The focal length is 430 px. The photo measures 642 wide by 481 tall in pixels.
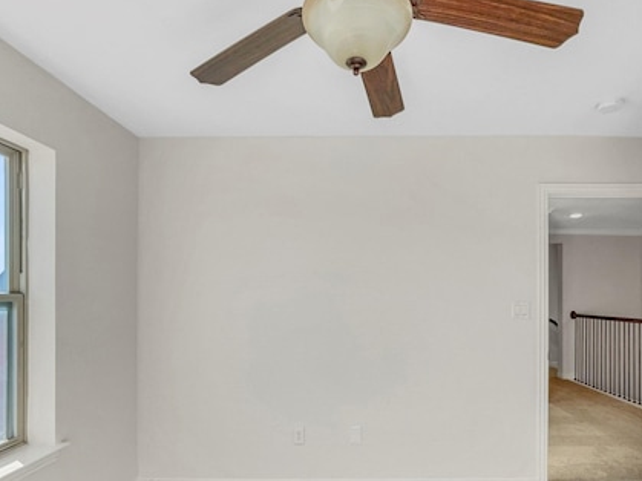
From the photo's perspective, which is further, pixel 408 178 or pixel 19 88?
pixel 408 178

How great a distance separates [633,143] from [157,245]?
3194 millimetres

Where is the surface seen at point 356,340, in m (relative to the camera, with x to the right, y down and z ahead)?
(0.24, 0.67, 2.77)

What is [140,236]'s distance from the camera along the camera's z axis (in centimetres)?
298

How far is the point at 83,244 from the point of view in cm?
244

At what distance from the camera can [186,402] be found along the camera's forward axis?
282 centimetres

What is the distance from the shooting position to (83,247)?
244cm

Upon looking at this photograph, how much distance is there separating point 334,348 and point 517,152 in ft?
5.76

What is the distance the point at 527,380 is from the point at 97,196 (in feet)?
9.32

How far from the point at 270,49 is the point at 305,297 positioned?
5.65 feet

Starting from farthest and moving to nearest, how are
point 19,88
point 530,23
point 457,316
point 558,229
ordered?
1. point 558,229
2. point 457,316
3. point 19,88
4. point 530,23

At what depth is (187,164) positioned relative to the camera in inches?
119

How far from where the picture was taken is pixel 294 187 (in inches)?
115

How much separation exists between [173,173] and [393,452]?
2345 mm

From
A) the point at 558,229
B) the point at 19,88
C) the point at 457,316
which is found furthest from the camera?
the point at 558,229

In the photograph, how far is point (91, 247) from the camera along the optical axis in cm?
251

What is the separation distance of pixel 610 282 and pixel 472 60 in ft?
18.5

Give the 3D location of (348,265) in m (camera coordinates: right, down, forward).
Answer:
(0.19, 0.18, 2.83)

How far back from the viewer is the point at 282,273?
2.87 m

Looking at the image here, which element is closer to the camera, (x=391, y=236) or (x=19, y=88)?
(x=19, y=88)

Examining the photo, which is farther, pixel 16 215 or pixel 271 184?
pixel 271 184

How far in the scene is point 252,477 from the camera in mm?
2717

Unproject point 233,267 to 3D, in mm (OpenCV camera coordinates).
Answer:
(-568, 192, 2903)
